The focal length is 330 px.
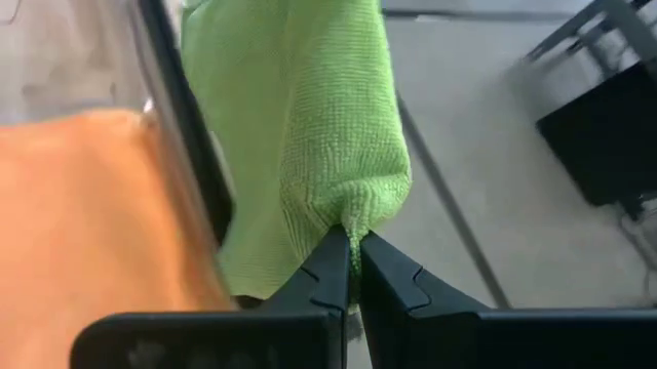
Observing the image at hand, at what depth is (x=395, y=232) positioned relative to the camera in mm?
1324

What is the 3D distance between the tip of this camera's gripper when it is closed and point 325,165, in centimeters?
2.7

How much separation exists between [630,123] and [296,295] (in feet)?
7.11

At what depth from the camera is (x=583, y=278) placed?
64.27 inches

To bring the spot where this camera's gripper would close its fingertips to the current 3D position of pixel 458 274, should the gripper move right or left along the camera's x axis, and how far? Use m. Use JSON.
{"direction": "right", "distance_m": 0.528}

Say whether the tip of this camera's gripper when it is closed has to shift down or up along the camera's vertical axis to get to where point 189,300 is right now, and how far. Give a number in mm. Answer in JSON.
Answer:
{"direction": "down", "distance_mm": 47}

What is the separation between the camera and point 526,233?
161.4cm

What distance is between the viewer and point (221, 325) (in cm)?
3.5

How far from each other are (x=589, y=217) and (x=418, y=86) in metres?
1.21

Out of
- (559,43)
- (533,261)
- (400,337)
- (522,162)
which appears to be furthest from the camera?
(559,43)

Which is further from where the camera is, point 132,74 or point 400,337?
point 132,74

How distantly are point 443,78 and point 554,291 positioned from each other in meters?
1.21

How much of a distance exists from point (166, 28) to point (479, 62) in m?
2.16

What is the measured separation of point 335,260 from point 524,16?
313.8 centimetres

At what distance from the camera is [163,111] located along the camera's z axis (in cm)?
28.1

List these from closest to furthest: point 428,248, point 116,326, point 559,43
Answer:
1. point 116,326
2. point 428,248
3. point 559,43

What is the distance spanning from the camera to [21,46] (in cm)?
25.8

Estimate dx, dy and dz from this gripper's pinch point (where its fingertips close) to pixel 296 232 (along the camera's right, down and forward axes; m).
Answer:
(-0.021, -0.002, 0.008)

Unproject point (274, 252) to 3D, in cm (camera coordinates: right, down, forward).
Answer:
(-2.2, 2.8, 13.9)

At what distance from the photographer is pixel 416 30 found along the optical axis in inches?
76.48

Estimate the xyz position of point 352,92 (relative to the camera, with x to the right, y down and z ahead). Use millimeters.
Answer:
(9, -31, 114)

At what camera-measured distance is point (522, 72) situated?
7.179 feet

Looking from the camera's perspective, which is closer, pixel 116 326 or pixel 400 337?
pixel 116 326

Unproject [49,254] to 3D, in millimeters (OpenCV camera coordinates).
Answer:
(-143, 37, 171)

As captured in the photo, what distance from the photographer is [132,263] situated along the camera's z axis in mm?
184

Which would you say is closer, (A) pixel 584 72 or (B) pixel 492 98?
(B) pixel 492 98

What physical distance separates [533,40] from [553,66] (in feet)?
0.79
